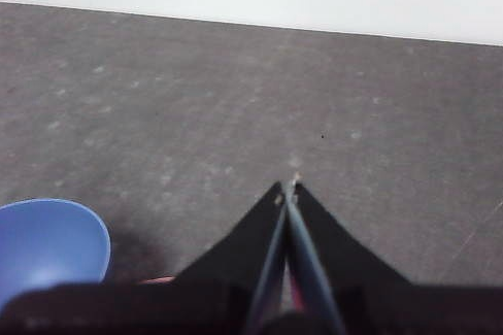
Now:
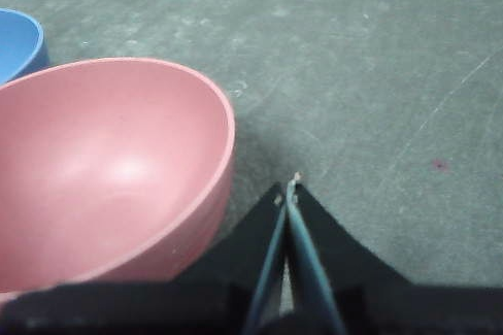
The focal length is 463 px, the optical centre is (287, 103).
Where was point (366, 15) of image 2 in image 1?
[369, 171]
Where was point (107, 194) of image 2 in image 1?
out of view
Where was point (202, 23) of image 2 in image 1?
[227, 172]
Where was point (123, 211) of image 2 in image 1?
out of view
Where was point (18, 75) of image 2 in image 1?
hidden
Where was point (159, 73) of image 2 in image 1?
hidden
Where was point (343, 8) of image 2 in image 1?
[350, 160]
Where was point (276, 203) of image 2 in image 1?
on the gripper
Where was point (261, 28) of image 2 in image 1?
hidden
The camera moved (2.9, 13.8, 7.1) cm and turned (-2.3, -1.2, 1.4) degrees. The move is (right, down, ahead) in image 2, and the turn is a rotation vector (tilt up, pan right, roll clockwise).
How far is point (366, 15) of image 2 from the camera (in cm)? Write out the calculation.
In image 1: (369, 171)
Lens distortion: small
Without the rotation = (369, 171) rotated by (2.3, 1.2, -1.4) degrees = (380, 150)
Parallax in y = 150 - 15 = 135 px
Pixels from centre = 150 - 103 = 47 px
Depth = (focal length * move down - pixels from centre * move ahead) / parallax = (463 * 13.8 - 47 * 7.1) / 135 = (6389.4 - 333.7) / 135 = 6055.7 / 135 = 44.9 cm
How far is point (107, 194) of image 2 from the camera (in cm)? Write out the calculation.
In image 1: out of view, so can't triangulate
Depth ≈ 27.5 cm
